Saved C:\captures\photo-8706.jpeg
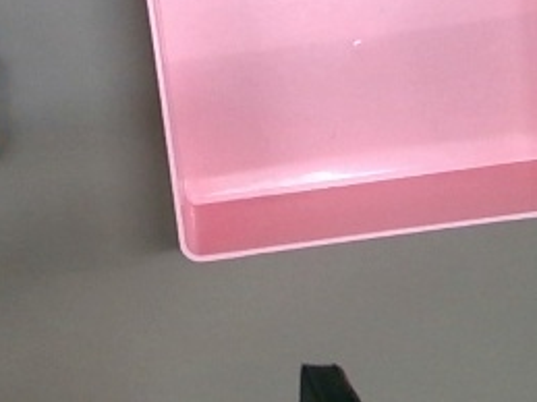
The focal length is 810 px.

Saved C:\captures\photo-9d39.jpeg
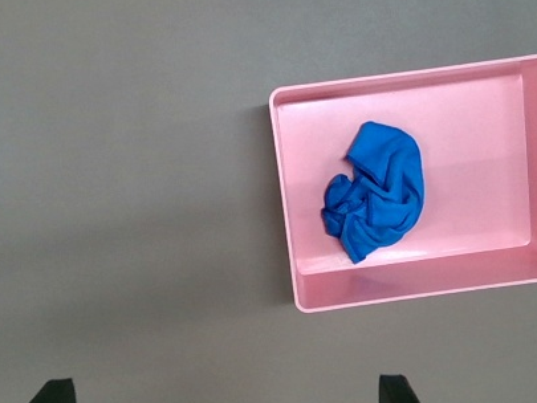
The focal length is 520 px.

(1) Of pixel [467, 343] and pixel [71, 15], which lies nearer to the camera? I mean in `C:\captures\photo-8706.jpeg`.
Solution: pixel [71, 15]
